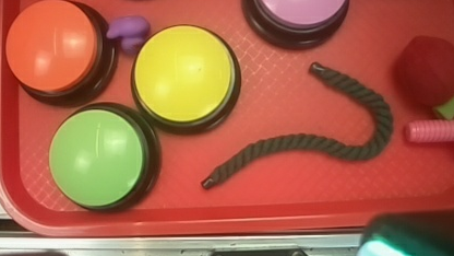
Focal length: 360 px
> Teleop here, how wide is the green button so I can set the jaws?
7.1 cm
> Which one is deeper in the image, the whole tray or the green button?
The whole tray
